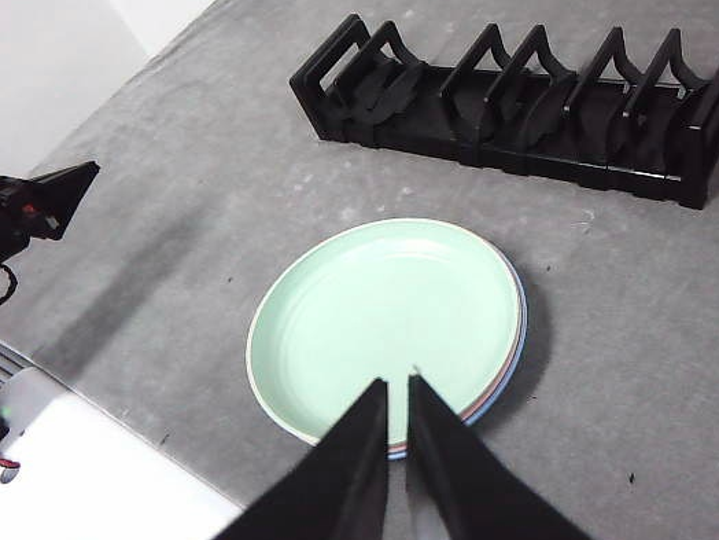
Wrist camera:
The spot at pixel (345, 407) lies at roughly 17.6 inches from the camera.
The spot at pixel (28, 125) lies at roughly 59.9 inches from the camera.
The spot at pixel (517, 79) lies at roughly 22.2 inches from the camera.
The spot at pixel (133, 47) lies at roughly 65.3 inches from the camera.
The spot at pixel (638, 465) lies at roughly 14.1 inches from the camera.
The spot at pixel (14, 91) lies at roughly 58.1 inches from the camera.
